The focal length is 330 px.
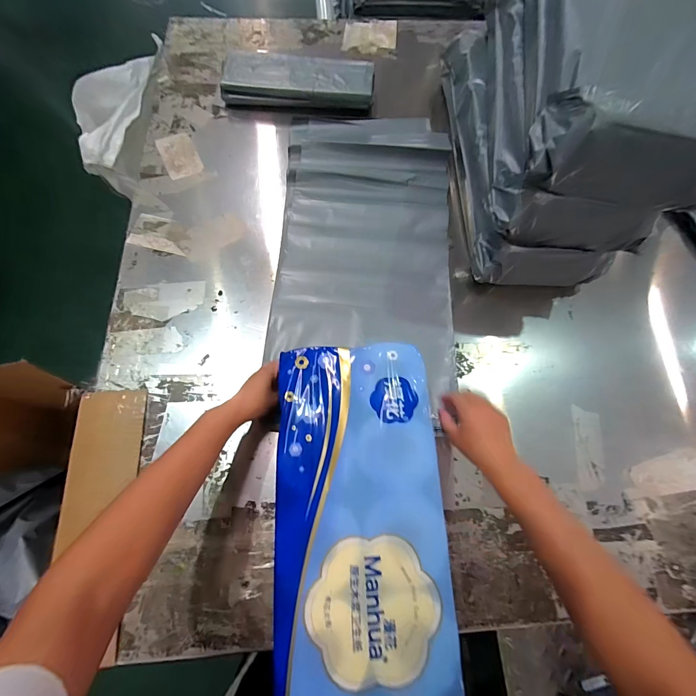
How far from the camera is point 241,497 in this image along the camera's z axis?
51.2 centimetres

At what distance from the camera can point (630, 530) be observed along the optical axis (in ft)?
1.71

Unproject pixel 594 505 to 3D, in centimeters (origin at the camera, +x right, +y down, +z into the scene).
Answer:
(39.2, 25.0, 53.2)

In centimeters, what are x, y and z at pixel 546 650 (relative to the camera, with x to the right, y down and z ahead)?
(41.3, 63.1, 69.8)

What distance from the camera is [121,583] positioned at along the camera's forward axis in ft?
1.00

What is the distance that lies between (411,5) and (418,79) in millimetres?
1098

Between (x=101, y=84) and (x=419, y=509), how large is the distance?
4.380 feet

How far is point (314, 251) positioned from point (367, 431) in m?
0.39

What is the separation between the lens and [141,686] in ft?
3.17

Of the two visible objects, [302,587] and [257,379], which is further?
[257,379]

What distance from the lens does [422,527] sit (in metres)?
0.41

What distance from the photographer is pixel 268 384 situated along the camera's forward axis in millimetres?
490

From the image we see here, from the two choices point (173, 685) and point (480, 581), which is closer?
point (480, 581)

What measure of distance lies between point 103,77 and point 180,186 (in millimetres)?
566

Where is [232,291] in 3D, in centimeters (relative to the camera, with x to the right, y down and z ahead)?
(-22.0, -10.7, 63.6)

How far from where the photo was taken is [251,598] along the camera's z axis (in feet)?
1.54

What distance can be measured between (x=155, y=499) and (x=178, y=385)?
0.816 ft

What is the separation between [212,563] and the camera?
0.48 metres

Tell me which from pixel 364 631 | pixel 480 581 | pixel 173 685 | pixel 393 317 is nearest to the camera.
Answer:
pixel 364 631

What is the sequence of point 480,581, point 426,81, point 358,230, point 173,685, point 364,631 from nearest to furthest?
point 364,631 → point 480,581 → point 358,230 → point 426,81 → point 173,685

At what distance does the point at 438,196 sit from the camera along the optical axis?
2.400 feet

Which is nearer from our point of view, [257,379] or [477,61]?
[257,379]

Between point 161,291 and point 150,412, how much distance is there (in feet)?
0.76
